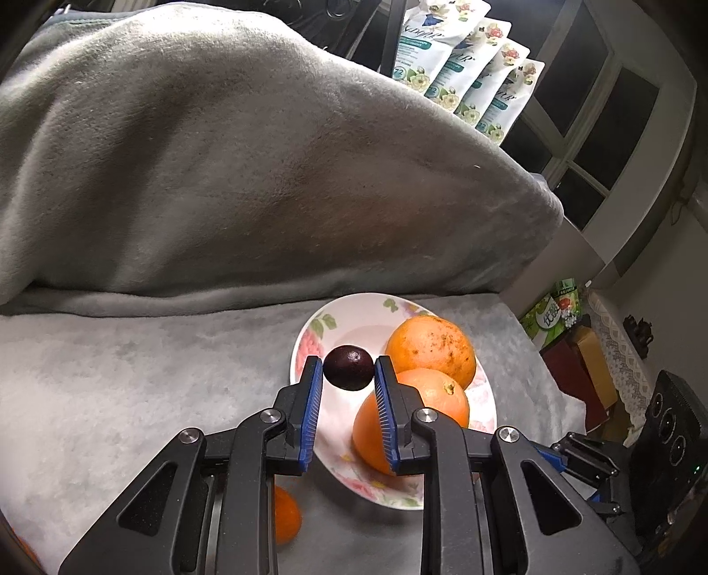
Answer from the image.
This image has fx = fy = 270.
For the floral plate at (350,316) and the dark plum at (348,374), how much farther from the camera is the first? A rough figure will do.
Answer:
It's 10 centimeters deeper.
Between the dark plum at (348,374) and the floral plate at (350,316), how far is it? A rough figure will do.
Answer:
I'd say 11 centimeters.
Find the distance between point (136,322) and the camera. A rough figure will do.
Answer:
That's 16 centimeters.
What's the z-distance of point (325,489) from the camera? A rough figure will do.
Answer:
The depth is 14 centimeters.
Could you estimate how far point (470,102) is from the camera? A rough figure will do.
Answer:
Depth: 32 centimeters.
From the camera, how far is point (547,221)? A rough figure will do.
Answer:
It's about 31 centimeters away.
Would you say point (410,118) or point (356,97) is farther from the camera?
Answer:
That would be point (410,118).
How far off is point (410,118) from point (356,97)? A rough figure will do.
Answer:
Around 4 centimeters.
